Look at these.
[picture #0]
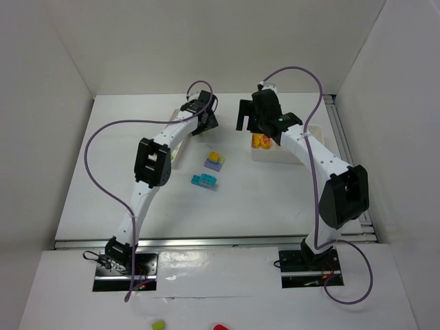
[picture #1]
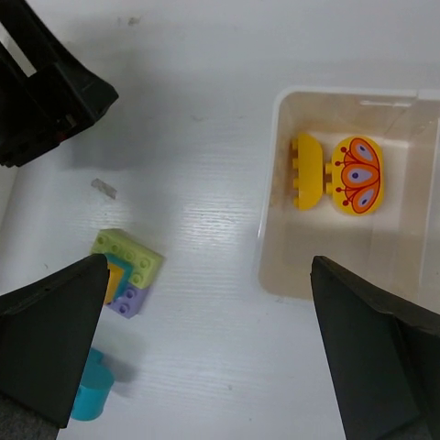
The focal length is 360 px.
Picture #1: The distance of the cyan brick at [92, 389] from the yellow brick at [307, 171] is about 25.8 cm.
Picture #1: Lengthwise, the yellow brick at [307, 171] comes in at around 6.0 cm.
